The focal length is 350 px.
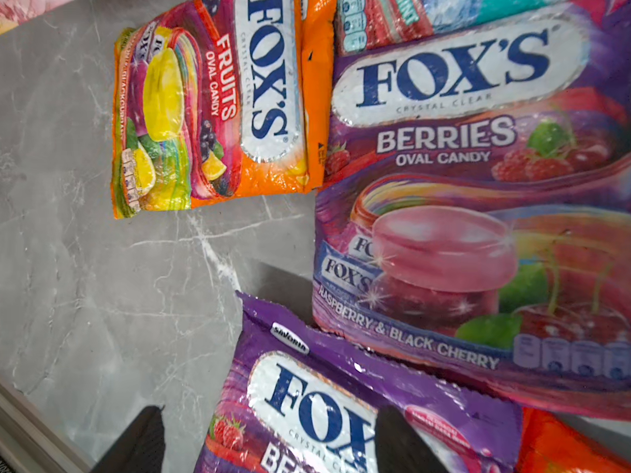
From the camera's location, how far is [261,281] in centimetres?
20.8

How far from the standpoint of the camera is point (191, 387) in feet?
0.72

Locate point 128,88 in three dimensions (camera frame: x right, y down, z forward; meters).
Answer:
(-0.123, -0.091, 0.211)

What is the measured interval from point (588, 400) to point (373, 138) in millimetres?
122

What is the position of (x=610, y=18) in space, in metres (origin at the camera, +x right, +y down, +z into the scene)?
(0.107, -0.076, 0.144)

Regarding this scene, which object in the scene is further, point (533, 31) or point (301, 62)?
point (301, 62)

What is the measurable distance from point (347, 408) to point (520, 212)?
0.350 feet

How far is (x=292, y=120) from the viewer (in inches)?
6.84

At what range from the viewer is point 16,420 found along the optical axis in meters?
0.29

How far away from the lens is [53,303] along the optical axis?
0.880ft

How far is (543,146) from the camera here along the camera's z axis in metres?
0.14

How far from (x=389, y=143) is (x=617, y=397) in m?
0.12

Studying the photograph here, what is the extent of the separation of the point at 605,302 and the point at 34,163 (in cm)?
39.8

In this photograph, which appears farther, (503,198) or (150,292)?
(150,292)

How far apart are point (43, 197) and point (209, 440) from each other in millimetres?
247

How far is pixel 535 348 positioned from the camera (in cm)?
14.0

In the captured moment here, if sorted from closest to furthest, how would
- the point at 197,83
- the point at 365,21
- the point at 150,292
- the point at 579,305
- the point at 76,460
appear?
the point at 579,305 → the point at 365,21 → the point at 197,83 → the point at 150,292 → the point at 76,460

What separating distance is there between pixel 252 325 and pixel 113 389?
13.6 cm

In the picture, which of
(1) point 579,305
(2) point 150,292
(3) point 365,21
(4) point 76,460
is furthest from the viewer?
(4) point 76,460

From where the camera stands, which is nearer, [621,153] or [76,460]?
[621,153]

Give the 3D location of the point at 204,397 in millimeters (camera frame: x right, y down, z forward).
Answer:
(-72, 96, 217)

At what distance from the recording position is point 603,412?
14.1 centimetres

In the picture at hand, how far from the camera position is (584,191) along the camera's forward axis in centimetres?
13.7
